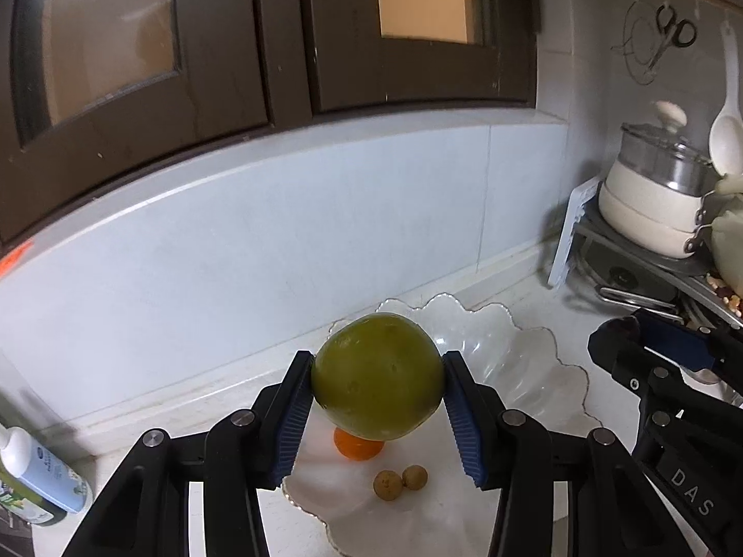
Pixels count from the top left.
Question: To tow the white scalloped plate at pixel (525, 370) closer to the centre of the photo, which side of it should the rope be tied to, left or right?
Answer: left

Question: If this photo were converted to a disparity image with closer points shown lighter, which would be darker, the small orange fruit at pixel (358, 449) or the large green round fruit at pixel (377, 378)?
Answer: the small orange fruit

Question: If the arm reached for the image centre instead of the white scalloped plate at pixel (525, 370), which way would it be off from the white scalloped plate at pixel (525, 370), left or right?
Answer: left

